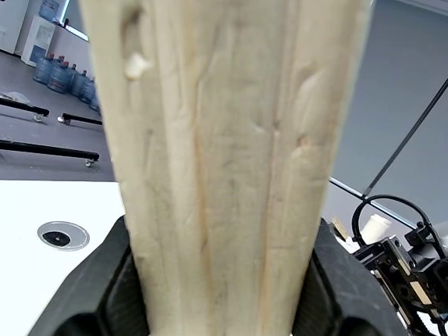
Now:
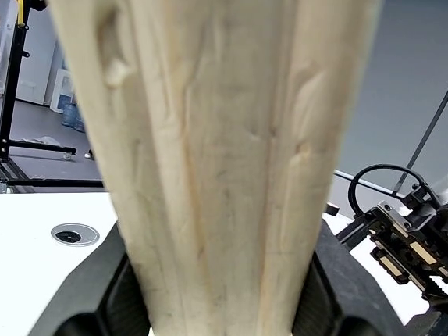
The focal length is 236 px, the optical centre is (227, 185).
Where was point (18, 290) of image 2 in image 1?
[7, 306]
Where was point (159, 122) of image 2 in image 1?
moved
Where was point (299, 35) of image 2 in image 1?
moved
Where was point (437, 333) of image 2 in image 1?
out of view
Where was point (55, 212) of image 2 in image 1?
[40, 207]
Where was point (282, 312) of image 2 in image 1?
moved
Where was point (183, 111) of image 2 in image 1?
moved
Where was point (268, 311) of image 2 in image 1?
moved
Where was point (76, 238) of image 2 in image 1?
[65, 241]
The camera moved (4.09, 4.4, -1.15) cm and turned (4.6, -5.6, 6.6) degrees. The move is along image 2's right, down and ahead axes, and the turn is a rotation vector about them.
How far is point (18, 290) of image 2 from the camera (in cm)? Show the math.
In image 1: (7, 306)
Lens distortion: small
With the camera's turn undone = (7, 306) rotated by (-4.6, 5.6, -6.6) degrees = (53, 343)
Parallax in y = 343 − 290 = 53 px
Pixels from centre = 343 − 185 = 158 px
Depth = (focal length × move down − pixels from centre × move ahead) / parallax = (236 × 4.4 − 158 × (-1.15)) / 53 = (1038.4 − (-181.7)) / 53 = 1220.1 / 53 = 23.0 cm
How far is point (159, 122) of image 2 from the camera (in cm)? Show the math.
In image 1: it moved, so can't triangulate
Depth ≈ 4.4 cm
